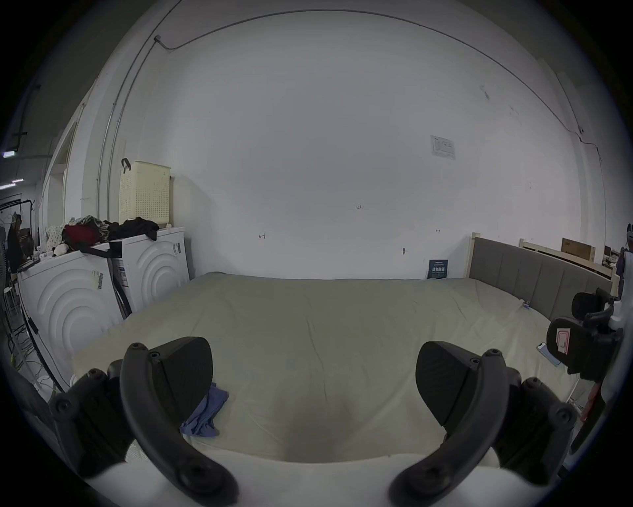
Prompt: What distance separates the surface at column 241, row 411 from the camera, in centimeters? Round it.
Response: About 29 centimeters.

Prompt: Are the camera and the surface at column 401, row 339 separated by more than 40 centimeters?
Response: Yes.

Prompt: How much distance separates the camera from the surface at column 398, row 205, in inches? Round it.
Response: About 45 inches.

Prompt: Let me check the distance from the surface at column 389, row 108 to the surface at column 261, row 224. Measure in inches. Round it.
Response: About 49 inches.

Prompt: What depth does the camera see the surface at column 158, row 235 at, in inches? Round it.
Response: About 34 inches.

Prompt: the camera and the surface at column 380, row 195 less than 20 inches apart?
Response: No.

